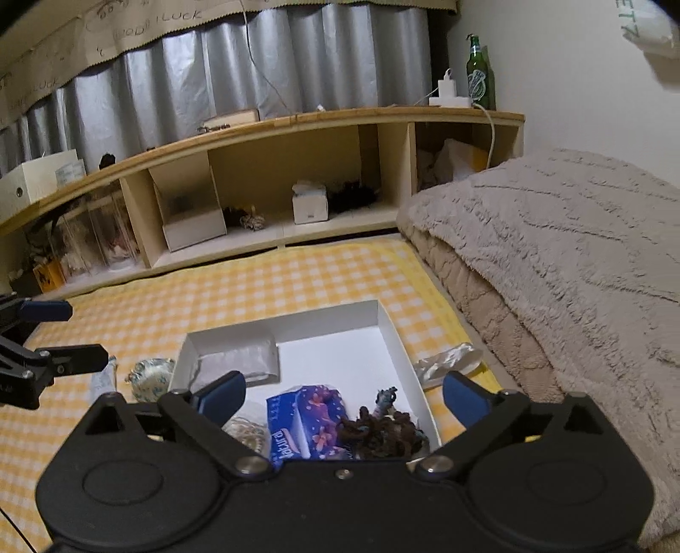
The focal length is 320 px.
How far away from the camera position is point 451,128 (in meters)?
0.909

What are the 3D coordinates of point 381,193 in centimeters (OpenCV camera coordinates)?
(10.7, -32.5, 96.9)

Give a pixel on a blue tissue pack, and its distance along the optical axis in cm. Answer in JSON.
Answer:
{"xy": [304, 421], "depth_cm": 31.1}

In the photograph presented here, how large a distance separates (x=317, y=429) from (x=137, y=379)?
0.309 m

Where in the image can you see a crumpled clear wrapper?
[446,362]

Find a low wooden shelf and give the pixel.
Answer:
(298,179)

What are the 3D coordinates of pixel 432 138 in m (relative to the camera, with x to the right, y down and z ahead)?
(0.273, -0.507, 0.908)

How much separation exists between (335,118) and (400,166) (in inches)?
9.16

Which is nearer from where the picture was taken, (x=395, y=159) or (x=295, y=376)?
(x=295, y=376)

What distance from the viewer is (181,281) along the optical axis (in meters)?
0.669

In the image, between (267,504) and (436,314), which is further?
(436,314)

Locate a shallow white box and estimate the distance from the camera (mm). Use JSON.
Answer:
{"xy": [396, 343], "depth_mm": 430}

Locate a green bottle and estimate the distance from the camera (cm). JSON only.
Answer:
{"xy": [480, 72], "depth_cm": 71.1}

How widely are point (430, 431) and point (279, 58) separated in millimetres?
1027

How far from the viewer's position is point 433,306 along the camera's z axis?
54.6 cm

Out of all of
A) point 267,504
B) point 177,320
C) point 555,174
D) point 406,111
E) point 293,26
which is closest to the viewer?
point 267,504

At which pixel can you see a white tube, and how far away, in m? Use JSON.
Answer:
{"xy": [104, 379], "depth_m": 0.426}

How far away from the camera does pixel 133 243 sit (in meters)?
0.718

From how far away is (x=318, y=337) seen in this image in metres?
0.502

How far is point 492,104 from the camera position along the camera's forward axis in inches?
30.58

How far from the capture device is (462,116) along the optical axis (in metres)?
0.664

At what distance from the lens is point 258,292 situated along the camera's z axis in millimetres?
616

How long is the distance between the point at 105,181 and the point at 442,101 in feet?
2.852
